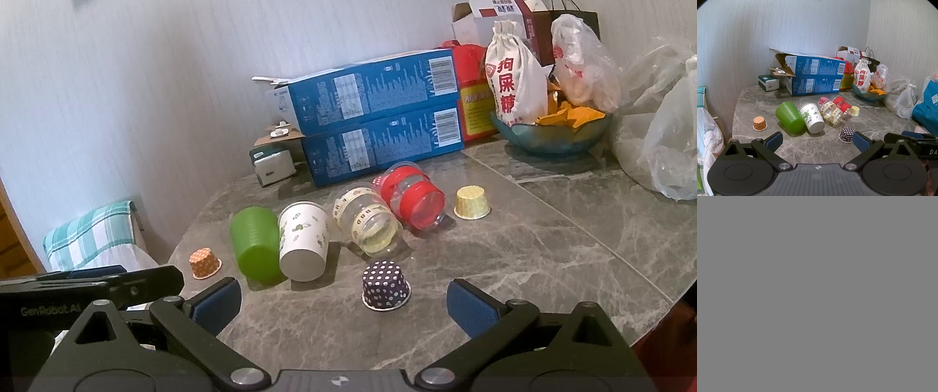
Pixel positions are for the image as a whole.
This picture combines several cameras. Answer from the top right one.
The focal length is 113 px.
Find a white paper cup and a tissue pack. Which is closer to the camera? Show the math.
White paper cup: pixel (812, 120), depth ≈ 31.5 cm
Tissue pack: pixel (768, 83), depth ≈ 55.0 cm
Compare the depths: 31.5 < 55.0
Closer to the camera: white paper cup
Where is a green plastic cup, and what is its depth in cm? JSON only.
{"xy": [789, 117], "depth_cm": 30.7}
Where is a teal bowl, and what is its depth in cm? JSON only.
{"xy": [867, 93], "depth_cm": 56.9}
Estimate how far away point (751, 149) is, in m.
0.08
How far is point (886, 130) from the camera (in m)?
0.39
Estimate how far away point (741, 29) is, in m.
0.42
